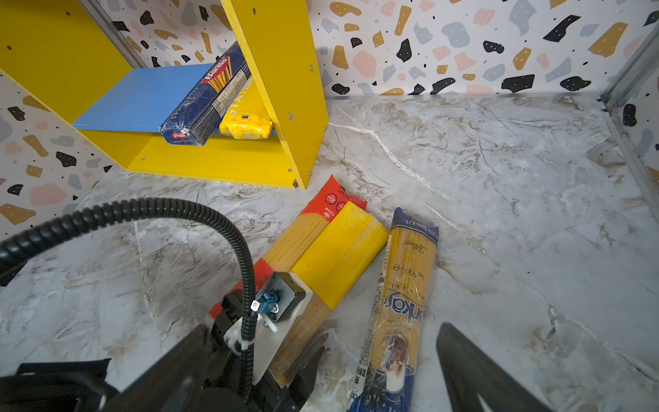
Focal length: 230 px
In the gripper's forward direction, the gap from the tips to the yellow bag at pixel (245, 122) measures 27.5 cm.
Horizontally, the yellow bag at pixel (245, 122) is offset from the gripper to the left.
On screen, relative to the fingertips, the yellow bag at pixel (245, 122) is higher.
